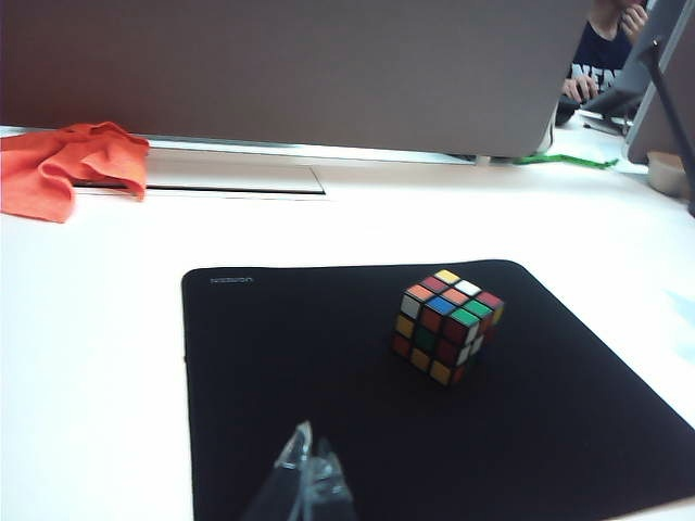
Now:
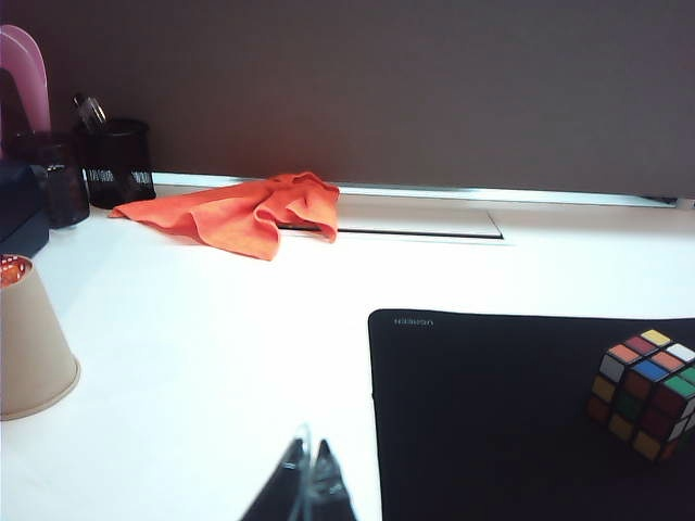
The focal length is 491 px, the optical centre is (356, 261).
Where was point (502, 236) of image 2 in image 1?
[324, 191]
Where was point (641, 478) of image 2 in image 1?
[435, 401]
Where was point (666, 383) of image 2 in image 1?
[453, 315]
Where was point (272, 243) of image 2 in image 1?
[64, 203]
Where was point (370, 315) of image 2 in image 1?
[185, 276]
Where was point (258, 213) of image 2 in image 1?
[46, 168]
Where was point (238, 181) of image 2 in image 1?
[20, 132]
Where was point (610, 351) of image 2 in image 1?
[408, 291]
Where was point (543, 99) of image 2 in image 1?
[357, 56]
